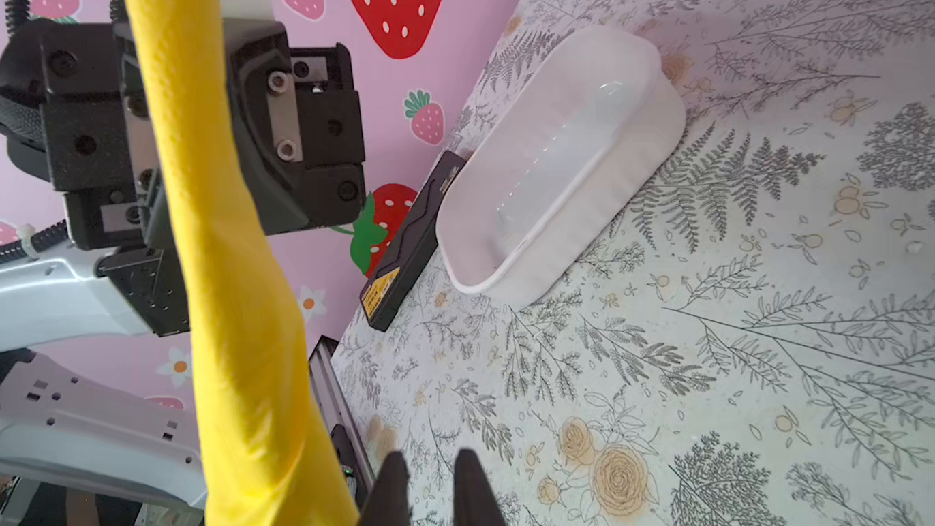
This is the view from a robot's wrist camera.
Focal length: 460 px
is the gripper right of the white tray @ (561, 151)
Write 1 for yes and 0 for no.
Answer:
0
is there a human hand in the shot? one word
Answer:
No
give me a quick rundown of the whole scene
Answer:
A tilted wrist view looks over a surface covered in a grey botanical print with ferns and flowers, with an empty white rounded container on it and a long black object beside it. Another robot arm, white with black joints and a long yellow covering, fills the left side. Behind it is a pink backdrop with strawberries and small white flowers, and two dark gripper tips show at the bottom edge.
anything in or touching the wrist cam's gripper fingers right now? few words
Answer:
Nothing visible between the fingertips
